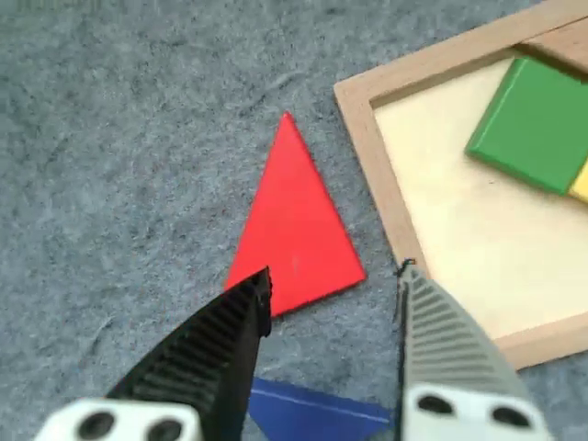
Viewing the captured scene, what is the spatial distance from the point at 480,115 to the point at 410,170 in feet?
0.100

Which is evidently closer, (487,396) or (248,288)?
(487,396)

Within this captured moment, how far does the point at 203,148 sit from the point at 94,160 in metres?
0.045

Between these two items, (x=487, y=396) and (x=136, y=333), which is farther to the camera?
(x=136, y=333)

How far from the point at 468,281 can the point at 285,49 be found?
11.1 centimetres

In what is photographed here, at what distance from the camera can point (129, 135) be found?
165mm

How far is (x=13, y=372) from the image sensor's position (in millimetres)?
188

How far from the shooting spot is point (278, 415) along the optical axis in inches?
6.50

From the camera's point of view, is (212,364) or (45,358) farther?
(45,358)

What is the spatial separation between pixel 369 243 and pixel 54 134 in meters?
0.133

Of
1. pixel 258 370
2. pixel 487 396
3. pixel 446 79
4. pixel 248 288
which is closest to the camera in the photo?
pixel 487 396

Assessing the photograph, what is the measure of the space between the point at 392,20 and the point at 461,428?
133 millimetres

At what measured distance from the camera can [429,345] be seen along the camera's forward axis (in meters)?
0.091

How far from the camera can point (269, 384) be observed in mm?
170

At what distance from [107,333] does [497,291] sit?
0.159 meters

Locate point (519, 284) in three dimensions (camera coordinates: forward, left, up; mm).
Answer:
(155, -84, -23)

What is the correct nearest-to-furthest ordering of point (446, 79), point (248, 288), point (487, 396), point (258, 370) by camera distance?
1. point (487, 396)
2. point (248, 288)
3. point (446, 79)
4. point (258, 370)

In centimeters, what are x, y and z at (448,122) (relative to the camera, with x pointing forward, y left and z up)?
(15.0, -5.6, 3.6)

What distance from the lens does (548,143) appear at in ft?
0.457

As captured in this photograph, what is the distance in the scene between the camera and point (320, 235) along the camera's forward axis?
0.154m

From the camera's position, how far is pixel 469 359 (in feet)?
0.284

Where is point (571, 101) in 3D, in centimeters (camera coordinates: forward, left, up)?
(13.7, -9.2, 4.0)

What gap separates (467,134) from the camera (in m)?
0.150
